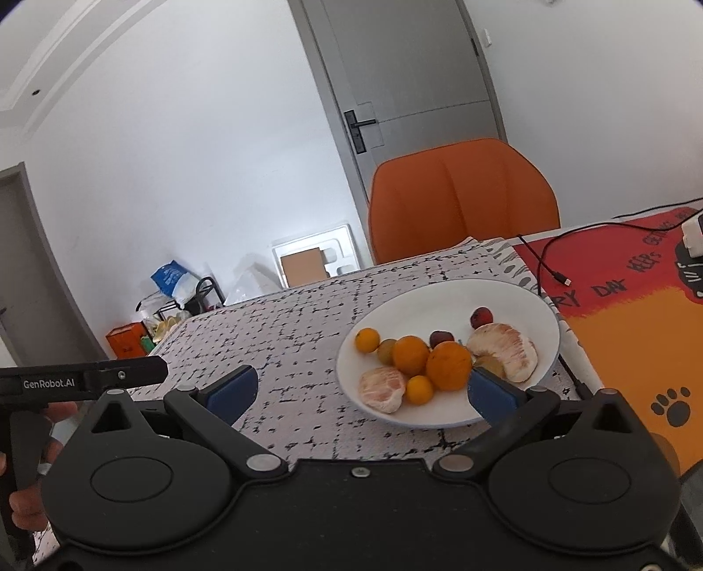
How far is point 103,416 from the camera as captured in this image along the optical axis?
0.203ft

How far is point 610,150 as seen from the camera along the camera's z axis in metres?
0.704

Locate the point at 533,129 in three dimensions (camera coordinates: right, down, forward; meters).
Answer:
(0.760, -0.706, 1.175)

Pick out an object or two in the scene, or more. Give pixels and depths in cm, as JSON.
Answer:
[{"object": "white plate", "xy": [519, 299], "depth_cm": 31.0}]

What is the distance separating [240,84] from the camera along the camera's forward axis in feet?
4.801

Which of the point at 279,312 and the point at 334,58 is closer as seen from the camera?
the point at 279,312

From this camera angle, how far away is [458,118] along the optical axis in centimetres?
150.1

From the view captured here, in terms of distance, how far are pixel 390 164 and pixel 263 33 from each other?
1.354 m

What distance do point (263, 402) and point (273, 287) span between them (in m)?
1.535

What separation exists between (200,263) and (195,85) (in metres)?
1.137

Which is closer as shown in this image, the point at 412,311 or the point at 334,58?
the point at 412,311

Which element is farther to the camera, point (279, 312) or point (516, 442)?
point (279, 312)

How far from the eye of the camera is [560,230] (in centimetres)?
50.6

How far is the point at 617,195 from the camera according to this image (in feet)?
2.453

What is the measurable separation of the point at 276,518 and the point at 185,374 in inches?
18.63

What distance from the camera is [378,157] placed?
64.00 inches

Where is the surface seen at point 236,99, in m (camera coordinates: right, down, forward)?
(-0.691, -1.053, 1.506)

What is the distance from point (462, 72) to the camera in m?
1.385
